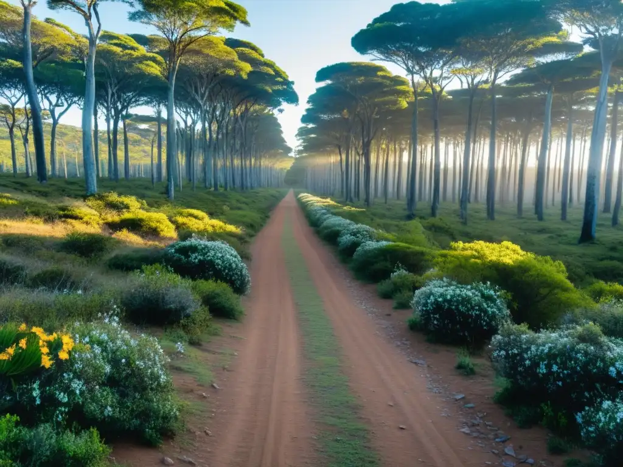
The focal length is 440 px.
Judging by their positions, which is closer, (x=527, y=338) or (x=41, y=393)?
(x=41, y=393)

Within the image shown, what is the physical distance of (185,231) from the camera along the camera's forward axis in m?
17.8

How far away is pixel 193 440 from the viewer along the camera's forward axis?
4.86 metres

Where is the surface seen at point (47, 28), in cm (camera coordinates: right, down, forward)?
(-1711, -1332, 2853)

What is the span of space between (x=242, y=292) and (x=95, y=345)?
714 centimetres

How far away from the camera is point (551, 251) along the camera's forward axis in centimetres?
1988

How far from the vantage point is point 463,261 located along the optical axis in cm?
1127

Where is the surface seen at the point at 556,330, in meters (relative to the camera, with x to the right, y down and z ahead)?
(3.77, 1.49, 6.76)

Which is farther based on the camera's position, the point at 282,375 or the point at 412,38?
the point at 412,38

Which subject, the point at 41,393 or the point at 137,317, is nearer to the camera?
the point at 41,393

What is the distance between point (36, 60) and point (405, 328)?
34.2 meters

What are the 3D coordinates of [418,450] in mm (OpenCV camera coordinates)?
(1203, 2437, 4930)

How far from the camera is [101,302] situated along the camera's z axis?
23.7 feet

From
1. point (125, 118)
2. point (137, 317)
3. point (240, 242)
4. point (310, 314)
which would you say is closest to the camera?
point (137, 317)

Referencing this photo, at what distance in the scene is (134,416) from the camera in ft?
15.0

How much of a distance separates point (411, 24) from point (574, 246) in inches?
626

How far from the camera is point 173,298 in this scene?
7.98 m

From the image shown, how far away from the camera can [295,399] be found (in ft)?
19.9

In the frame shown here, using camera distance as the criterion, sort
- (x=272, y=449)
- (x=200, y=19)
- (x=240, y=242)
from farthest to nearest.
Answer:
(x=200, y=19)
(x=240, y=242)
(x=272, y=449)

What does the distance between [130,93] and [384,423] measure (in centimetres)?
4200

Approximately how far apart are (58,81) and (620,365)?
143ft

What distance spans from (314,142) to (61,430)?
205ft

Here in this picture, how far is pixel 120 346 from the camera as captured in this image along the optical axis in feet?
16.5
